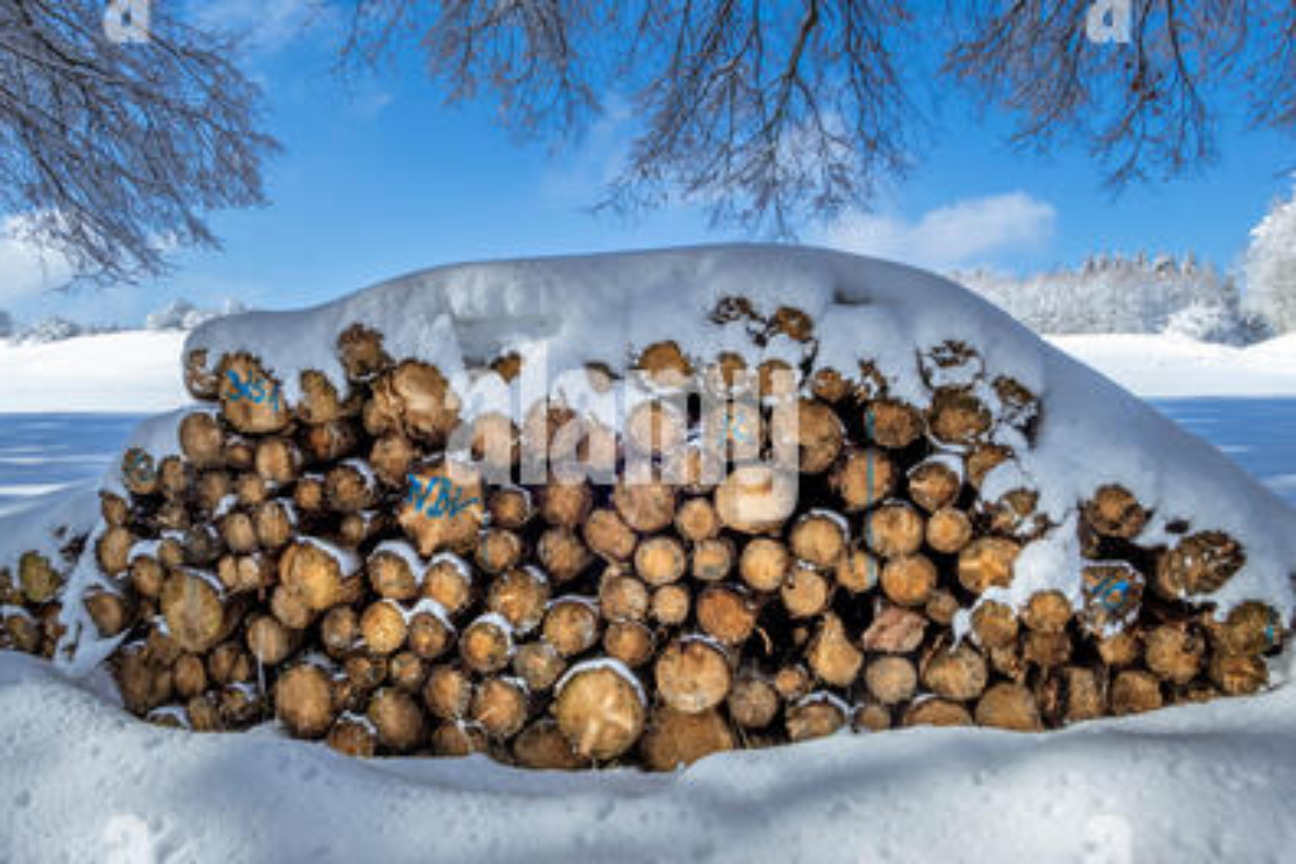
How much distance separates the camera from the stacked firewood at (636, 567)? Report lengths in feet. No need to be exact. Format: JSON -> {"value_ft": 9}
